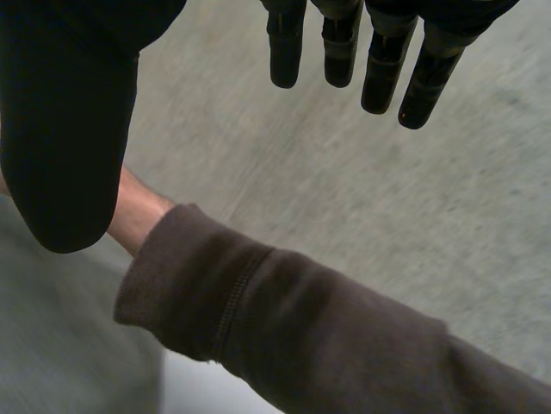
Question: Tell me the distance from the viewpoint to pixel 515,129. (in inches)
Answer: Around 21.2 in.

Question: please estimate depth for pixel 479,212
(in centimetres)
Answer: Its depth is about 55.6 cm.

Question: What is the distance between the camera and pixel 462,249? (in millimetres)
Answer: About 564 mm.

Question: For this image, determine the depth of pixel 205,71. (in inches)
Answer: Pixel 205,71 sits about 29.3 in away.

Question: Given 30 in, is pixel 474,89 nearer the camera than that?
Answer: yes

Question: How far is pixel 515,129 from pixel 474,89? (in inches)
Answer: Just about 3.6 in.

